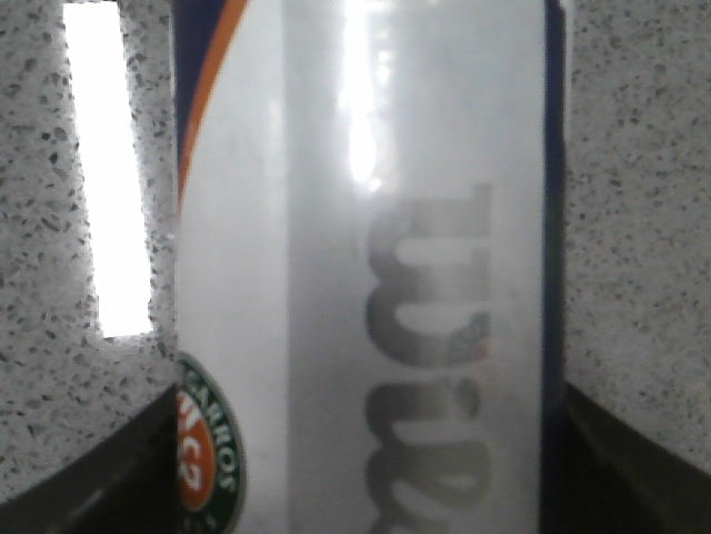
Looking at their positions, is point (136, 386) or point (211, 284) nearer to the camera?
point (211, 284)

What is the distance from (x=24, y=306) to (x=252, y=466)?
0.311 ft

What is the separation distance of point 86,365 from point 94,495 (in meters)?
0.077

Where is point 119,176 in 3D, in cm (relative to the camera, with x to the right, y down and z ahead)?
(-5.9, -2.0, 13.9)

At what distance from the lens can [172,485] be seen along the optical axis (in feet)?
0.286

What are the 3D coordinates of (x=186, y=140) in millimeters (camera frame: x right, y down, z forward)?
(-23, -16, 77)

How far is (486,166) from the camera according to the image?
7.1cm

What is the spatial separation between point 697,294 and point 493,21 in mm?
141

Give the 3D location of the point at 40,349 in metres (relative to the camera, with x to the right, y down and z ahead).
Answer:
(-0.077, 0.024, 0.137)

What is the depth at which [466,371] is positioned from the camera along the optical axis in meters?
0.072

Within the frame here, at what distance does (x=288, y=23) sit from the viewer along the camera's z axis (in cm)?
6.7

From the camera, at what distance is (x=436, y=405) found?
0.235 feet

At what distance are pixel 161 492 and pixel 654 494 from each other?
6.9cm

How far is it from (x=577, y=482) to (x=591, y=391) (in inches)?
3.46

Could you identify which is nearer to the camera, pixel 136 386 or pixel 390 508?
pixel 390 508

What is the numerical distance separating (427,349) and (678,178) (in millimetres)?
138

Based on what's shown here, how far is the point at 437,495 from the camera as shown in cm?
7.1

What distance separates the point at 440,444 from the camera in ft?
0.236

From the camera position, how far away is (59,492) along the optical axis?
0.071m

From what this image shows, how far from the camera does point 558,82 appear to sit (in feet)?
0.253
